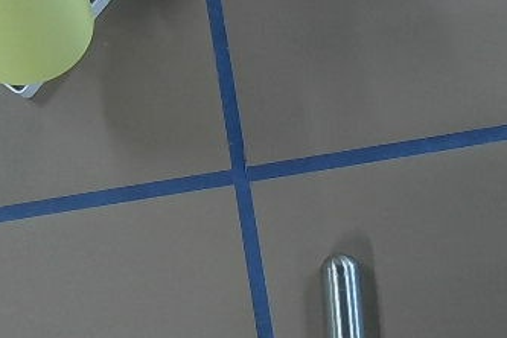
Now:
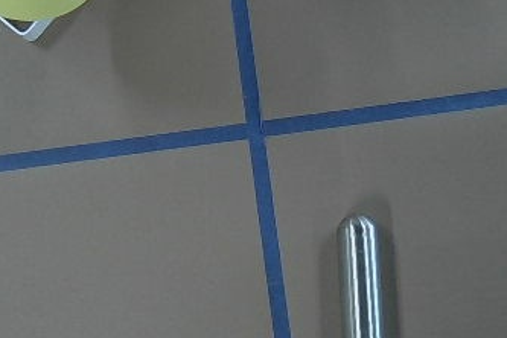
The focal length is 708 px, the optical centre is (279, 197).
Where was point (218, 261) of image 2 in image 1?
[208, 301]
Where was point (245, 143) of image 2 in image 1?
[232, 189]
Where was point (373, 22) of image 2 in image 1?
[350, 70]
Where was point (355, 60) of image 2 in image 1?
[333, 106]
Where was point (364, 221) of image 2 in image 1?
[345, 260]
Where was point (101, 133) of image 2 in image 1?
[94, 182]
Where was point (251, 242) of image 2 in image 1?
[239, 283]
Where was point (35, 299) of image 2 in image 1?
out of view
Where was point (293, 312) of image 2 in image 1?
out of view
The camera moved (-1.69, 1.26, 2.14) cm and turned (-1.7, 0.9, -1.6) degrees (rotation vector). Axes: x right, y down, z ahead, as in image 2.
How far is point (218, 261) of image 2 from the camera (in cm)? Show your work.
Same point in image 1: (208, 301)
Lens distortion: small
Without the rotation = (208, 301) rotated by (1.7, -0.9, 1.6) degrees = (194, 278)
Shift in x = 194 - 218 = -24 px
Pixels from centre = 194 - 279 = -85 px
Depth = (focal length · move right - pixels from centre · move ahead) / shift = (708 · (-1.69) - (-85) · 2.14) / (-24) = (-1196.52 - (-181.9)) / (-24) = -1014.62 / (-24) = 42.3 cm
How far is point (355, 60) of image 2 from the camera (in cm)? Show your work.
Same point in image 1: (333, 106)
Lens distortion: small
Without the rotation = (333, 106) rotated by (1.7, -0.9, 1.6) degrees = (325, 86)
Shift in x = 325 - 355 = -30 px
Pixels from centre = 325 - 279 = 46 px
Depth = (focal length · move right - pixels from centre · move ahead) / shift = (708 · (-1.69) - 46 · 2.14) / (-30) = (-1196.52 - 98.44) / (-30) = -1294.96 / (-30) = 43.2 cm
